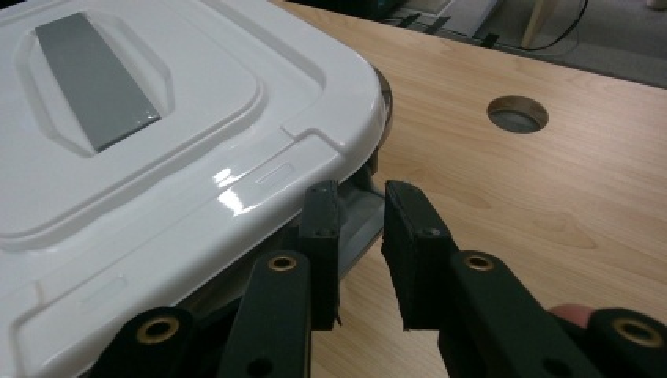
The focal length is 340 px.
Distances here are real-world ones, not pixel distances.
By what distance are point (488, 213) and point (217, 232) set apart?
21.0 centimetres

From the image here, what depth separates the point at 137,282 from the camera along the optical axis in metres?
0.080

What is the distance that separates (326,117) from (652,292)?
0.224 m

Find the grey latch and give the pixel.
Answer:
(356, 207)

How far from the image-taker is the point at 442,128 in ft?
0.973

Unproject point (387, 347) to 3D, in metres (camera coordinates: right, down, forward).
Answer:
(0.032, 0.092, 0.198)

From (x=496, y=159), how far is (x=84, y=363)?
0.904 ft

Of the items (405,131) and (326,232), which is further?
(405,131)

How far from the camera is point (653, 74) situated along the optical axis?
1211 millimetres

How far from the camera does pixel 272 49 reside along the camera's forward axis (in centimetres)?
17.4

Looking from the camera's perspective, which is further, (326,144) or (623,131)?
(623,131)

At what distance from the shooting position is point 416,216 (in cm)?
8.0

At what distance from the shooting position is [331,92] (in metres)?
0.129

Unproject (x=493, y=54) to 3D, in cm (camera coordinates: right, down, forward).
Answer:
(16.6, -13.8, 35.0)

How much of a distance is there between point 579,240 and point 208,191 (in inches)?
9.33

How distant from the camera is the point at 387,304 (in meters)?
0.213

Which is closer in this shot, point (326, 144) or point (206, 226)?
point (206, 226)

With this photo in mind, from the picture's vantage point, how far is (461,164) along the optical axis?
27.1 cm
